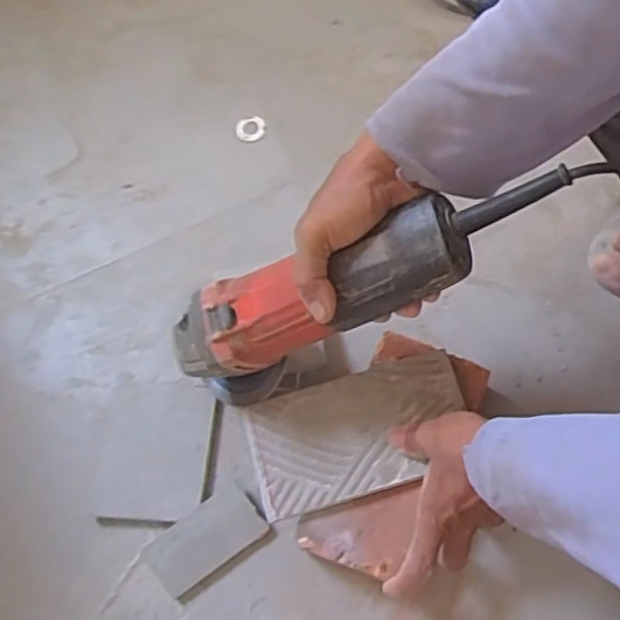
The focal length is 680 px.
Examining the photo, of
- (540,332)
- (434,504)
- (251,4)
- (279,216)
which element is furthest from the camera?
(251,4)

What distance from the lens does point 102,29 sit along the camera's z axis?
784mm

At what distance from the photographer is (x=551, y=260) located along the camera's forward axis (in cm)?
62.4

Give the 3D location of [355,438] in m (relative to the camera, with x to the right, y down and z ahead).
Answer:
(0.036, 0.100, 0.526)

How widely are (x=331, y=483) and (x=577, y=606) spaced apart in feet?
0.699

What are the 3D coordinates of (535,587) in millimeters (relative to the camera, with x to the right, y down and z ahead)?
(177, 219, 510)

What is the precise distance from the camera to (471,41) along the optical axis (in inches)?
14.73

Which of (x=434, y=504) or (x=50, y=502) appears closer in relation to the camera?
(x=434, y=504)

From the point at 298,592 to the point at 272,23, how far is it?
585 millimetres

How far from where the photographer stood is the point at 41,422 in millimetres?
628

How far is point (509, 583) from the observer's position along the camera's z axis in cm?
51.8

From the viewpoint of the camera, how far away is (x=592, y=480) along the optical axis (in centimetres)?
33.0

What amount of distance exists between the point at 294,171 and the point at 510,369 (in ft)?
0.955

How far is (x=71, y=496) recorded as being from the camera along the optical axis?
0.600 meters

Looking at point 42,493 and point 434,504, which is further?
point 42,493

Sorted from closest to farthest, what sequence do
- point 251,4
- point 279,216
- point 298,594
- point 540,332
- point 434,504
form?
point 434,504
point 298,594
point 540,332
point 279,216
point 251,4

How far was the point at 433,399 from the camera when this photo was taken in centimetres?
53.0

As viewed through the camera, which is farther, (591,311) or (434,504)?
(591,311)

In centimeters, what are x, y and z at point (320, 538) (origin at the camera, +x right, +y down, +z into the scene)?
(0.8, 17.5, 51.3)

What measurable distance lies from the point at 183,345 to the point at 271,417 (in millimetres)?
88

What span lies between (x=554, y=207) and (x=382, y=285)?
30.0cm

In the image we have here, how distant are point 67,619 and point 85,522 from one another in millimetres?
77

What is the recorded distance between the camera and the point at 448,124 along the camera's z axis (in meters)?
0.391
